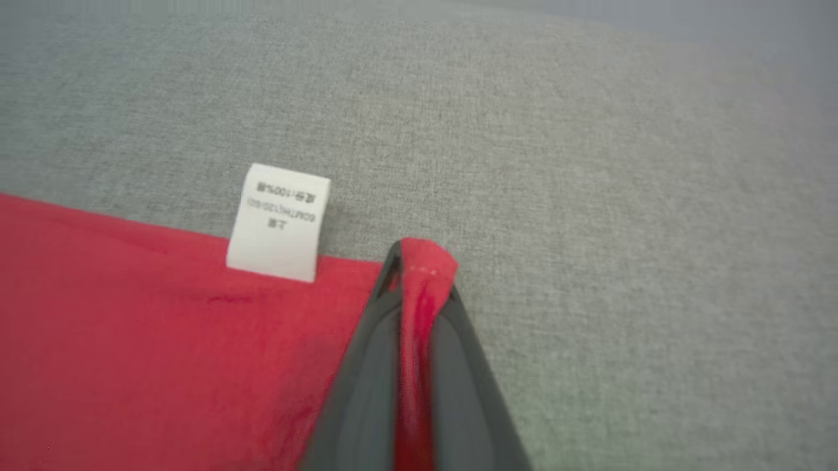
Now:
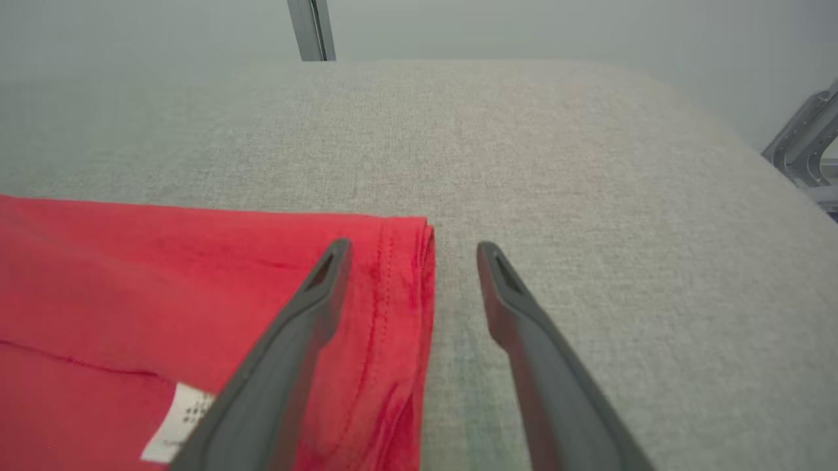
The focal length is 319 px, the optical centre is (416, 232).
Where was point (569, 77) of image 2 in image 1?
[739, 100]
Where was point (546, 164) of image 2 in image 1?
[718, 362]
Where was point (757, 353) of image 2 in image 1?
out of view
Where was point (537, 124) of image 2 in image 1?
[700, 235]
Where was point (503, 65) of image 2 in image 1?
[630, 50]
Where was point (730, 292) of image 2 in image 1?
out of view
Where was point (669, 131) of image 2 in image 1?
out of view
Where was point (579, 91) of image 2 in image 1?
[759, 143]
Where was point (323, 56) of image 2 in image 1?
out of view
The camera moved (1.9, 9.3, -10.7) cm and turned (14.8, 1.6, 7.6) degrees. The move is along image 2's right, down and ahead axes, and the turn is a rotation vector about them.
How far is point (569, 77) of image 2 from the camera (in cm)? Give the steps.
In image 1: (739, 100)
Lens distortion: too large to triangulate
Estimated depth ~ 28.6 cm
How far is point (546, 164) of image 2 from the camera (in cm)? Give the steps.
In image 1: (718, 362)
Lens distortion: too large to triangulate
Estimated depth ~ 19.3 cm
